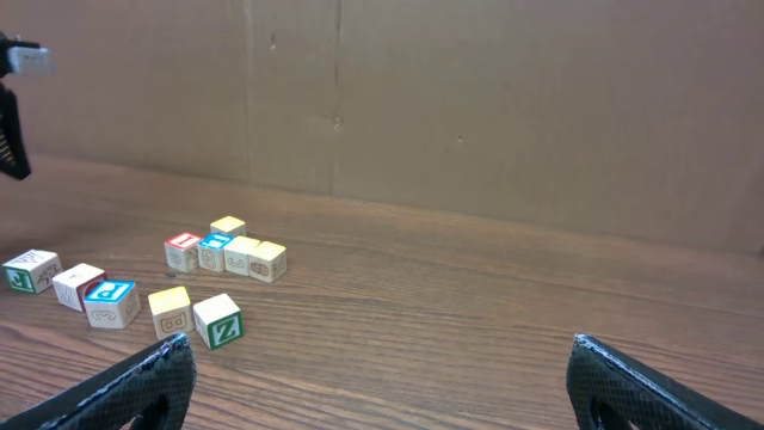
To avoid the O-faced cube at (30, 270), the gripper should sidestep right.
To reach the O-faced cube at (30, 270), the white-and-red printed wooden cube at (182, 251) would have to move horizontally in the image, toward the left.
